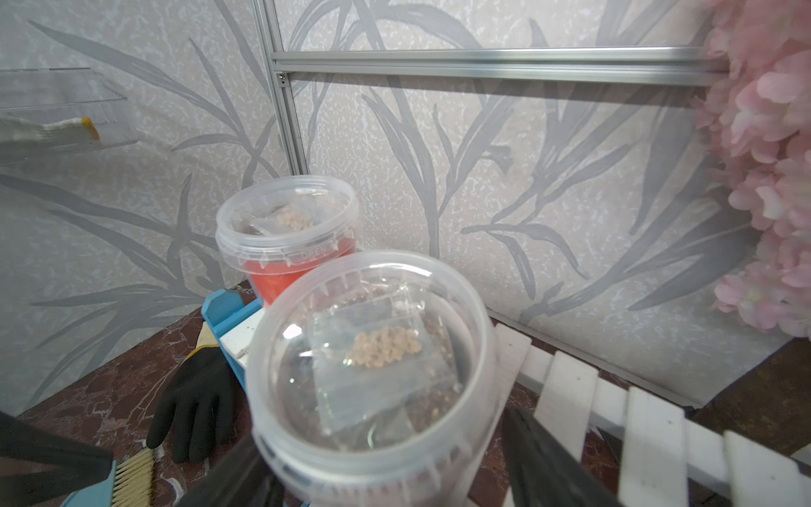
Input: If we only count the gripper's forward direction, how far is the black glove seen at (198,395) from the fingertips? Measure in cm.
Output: Approx. 21.7cm
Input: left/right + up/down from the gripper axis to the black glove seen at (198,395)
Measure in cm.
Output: 28.6cm to the left, then 26.1cm down
